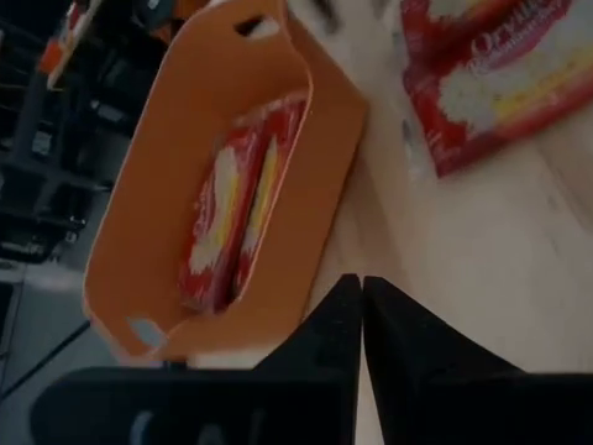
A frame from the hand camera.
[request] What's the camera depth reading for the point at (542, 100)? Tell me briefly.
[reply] Somewhere near 0.223 m.
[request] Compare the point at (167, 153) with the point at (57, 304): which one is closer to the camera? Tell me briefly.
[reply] Closer: the point at (167, 153)
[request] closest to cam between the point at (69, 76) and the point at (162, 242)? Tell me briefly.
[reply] The point at (162, 242), I think.
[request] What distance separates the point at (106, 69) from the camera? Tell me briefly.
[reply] Somewhere near 2.750 m.
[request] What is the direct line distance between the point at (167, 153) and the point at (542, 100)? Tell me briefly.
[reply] Around 0.317 m, point to point.
